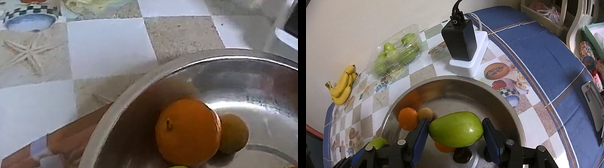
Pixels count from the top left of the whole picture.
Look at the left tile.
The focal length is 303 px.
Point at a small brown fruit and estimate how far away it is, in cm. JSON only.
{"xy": [233, 133], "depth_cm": 18.7}
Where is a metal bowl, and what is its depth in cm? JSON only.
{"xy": [251, 75], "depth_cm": 21.2}
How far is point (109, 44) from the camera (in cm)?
23.4
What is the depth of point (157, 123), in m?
0.181
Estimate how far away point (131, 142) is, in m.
0.177
